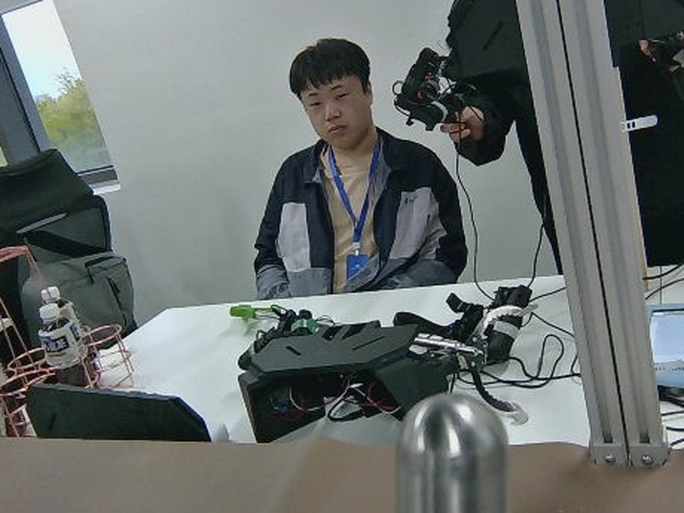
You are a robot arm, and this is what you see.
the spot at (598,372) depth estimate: 0.601 m.
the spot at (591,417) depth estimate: 0.622 m.
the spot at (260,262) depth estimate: 1.980 m.
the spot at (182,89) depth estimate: 2.933 m.
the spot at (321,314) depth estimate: 1.474 m.
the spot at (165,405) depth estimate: 0.936 m.
